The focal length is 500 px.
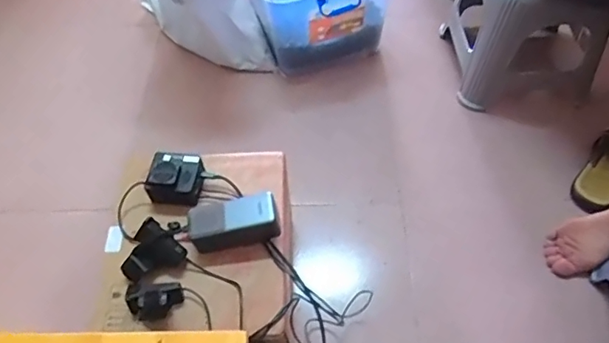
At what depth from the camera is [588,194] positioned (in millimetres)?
1026

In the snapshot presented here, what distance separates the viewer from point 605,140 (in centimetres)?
105.8

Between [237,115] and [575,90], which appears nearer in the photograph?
[237,115]

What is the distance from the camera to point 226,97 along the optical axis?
1.235 m

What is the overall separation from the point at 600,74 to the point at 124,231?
52.35 inches

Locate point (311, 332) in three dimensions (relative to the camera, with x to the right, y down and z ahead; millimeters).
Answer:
(11, 277, 866)

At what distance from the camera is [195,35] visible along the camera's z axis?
1260mm

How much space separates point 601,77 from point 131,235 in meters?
1.328

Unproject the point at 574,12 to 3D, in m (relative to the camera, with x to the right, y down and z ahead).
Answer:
(0.562, -0.331, 1.049)

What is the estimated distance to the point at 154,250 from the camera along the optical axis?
0.728 m

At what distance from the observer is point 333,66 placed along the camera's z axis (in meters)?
1.285

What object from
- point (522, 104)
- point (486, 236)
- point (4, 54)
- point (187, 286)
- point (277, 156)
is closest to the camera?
point (187, 286)

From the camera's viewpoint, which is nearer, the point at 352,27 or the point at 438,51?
the point at 352,27

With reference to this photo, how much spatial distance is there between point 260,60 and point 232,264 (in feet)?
2.254

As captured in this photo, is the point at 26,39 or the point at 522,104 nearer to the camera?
the point at 26,39

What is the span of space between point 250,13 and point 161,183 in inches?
27.68

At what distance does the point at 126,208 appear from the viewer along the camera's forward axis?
2.672 feet

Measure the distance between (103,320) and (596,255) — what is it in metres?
0.859

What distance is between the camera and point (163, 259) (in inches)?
28.78

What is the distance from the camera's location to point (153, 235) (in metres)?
0.730

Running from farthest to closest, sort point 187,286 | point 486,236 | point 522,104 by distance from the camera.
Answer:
1. point 522,104
2. point 486,236
3. point 187,286

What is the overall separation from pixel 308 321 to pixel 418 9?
963mm

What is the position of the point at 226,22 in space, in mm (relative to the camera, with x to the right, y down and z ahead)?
(-195, -373, 1262)
